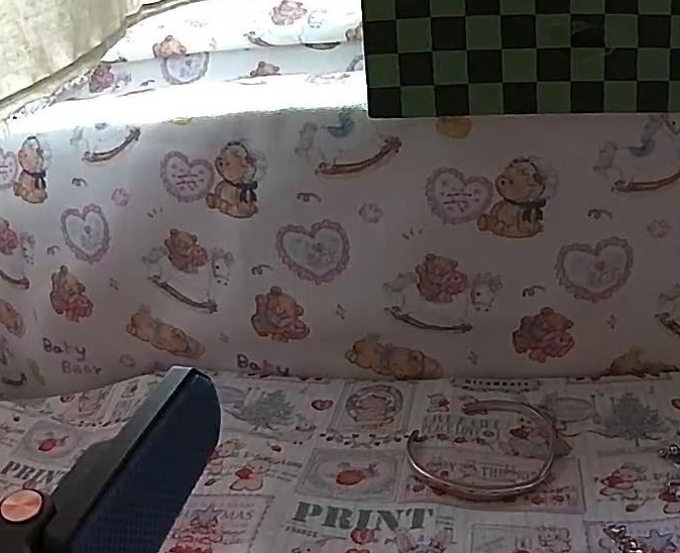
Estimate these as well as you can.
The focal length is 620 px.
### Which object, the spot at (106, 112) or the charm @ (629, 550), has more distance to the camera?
spot at (106, 112)

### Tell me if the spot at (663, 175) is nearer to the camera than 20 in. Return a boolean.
true

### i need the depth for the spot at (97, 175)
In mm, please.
312

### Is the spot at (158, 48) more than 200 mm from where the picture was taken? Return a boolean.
true

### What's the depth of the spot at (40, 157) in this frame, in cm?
32.0

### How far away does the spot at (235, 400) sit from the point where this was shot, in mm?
322

